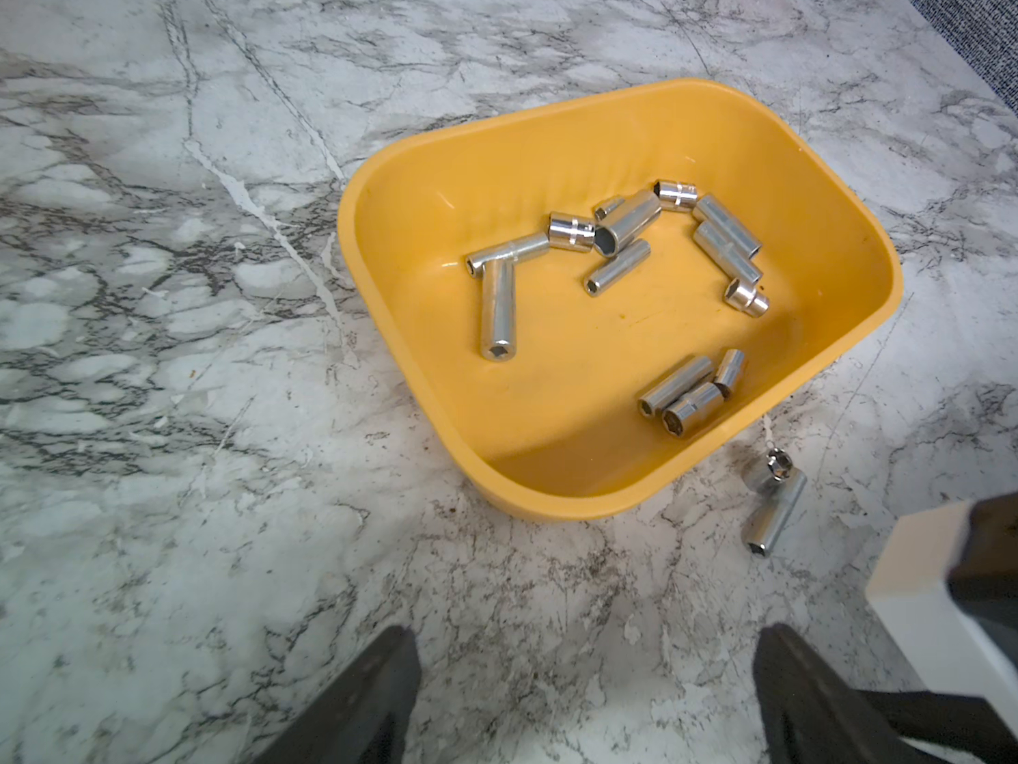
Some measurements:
For the long socket at pixel <695, 367> to get to the smooth yellow storage box at pixel <540, 424>, it must be dragged across the image to the left.
Along the image's vertical axis, the shiny round socket at pixel <572, 231> is displaced from the long socket at pixel <695, 367> in this direction: up.
In image terms, the vertical direction the shiny round socket at pixel <572, 231> must move to reach the short socket at pixel <690, 410> is down.
Considering only the image's vertical axis, the way the smooth yellow storage box at pixel <540, 424> lies from the shiny round socket at pixel <572, 231> is down.
